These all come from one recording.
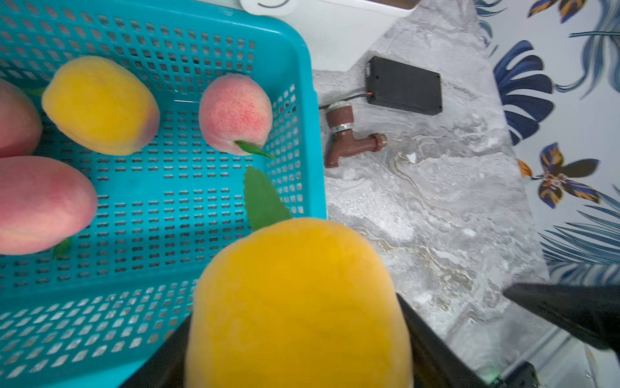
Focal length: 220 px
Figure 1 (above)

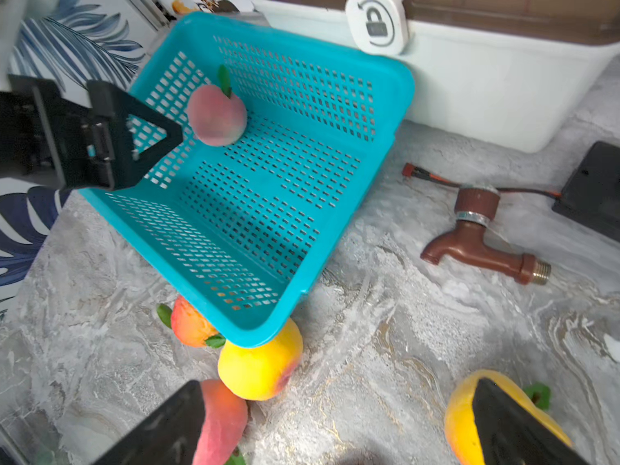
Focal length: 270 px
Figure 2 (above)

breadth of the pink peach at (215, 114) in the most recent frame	7 cm
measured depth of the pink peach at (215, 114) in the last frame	37 cm
